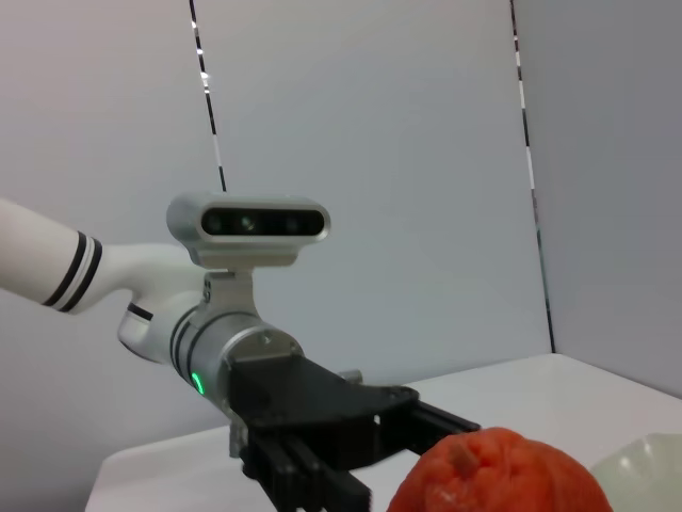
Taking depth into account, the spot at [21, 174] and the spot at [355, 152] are thirty-nine centimetres apart.
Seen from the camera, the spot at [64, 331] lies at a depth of seventy-six centimetres.
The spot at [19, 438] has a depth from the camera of seventy-five centimetres.
